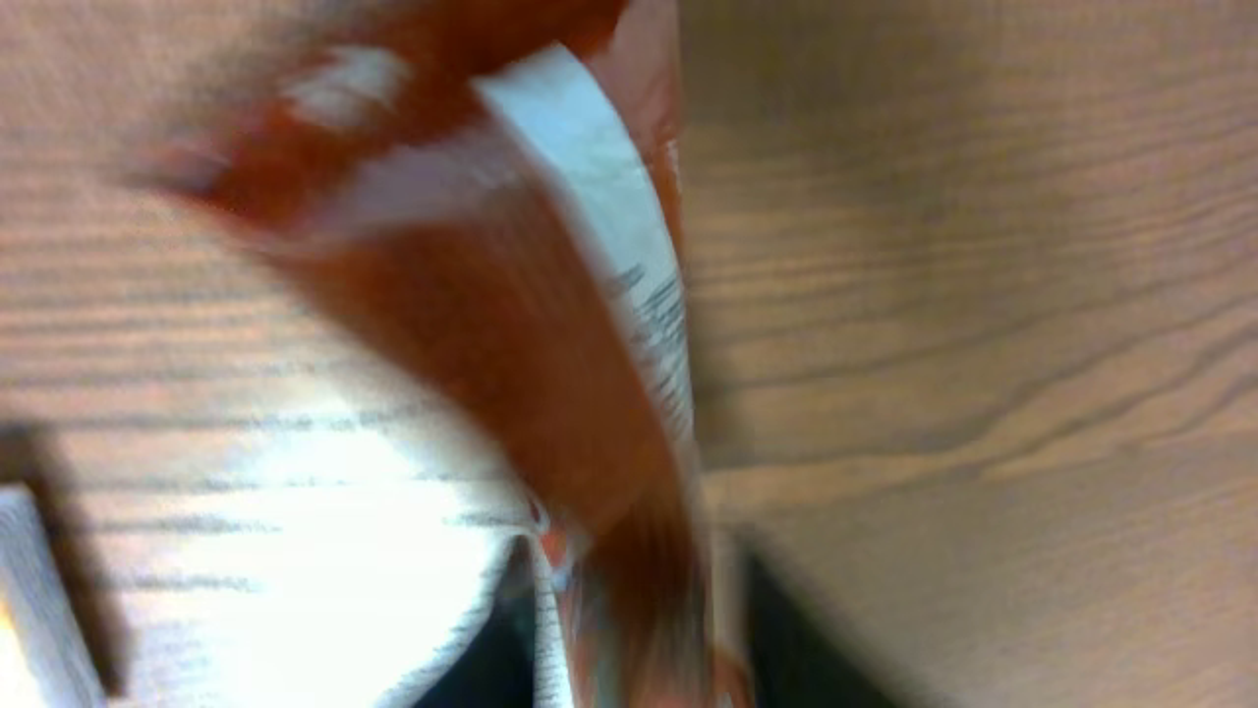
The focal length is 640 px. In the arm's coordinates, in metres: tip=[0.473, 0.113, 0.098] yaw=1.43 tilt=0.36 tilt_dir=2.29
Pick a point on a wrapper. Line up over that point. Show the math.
Wrapper: pixel (439, 176)
Where the gripper would land: (545, 417)
Offset right in the picture ≈ -0.027 m
Offset up in the picture ≈ 0.068 m
Picture right, in the arm's axes = (cos(yaw), sin(yaw)) = (cos(1.43), sin(1.43)) = (0.140, 0.990)
Picture up, in the arm's axes = (-sin(yaw), cos(yaw)) = (-0.990, 0.140)
Move = offset right · picture right + offset up · picture up = -0.027 · (0.140, 0.990) + 0.068 · (-0.990, 0.140) = (-0.071, -0.017) m
Target = tip + move = (0.473, 0.113) + (-0.071, -0.017) = (0.402, 0.096) m
Distance to move = √((-0.071)² + (-0.017)²) = 0.073 m
Already lined up (within 0.02 m)? 0.073 ≥ 0.02, so no
